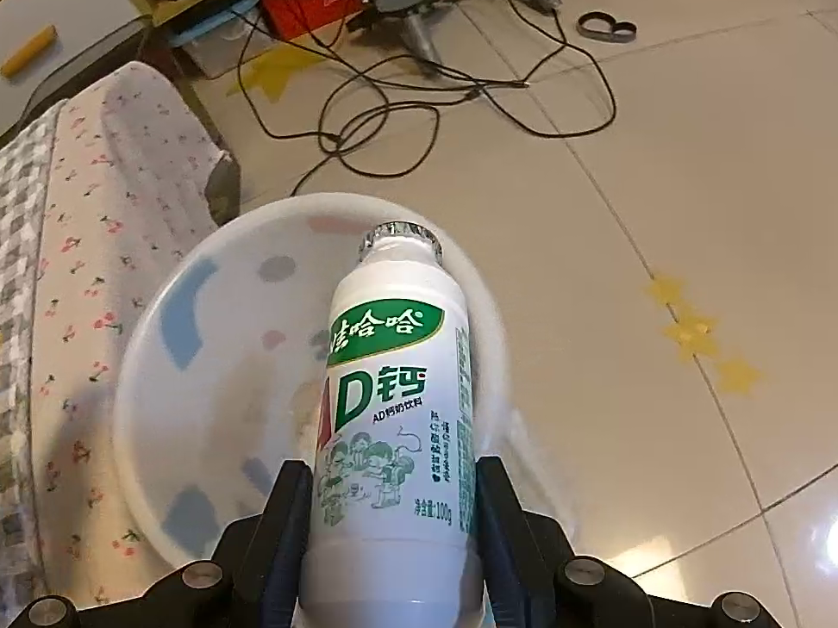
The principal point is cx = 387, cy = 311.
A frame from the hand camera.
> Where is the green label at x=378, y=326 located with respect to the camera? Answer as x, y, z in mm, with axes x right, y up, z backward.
(-3, 3, -122)
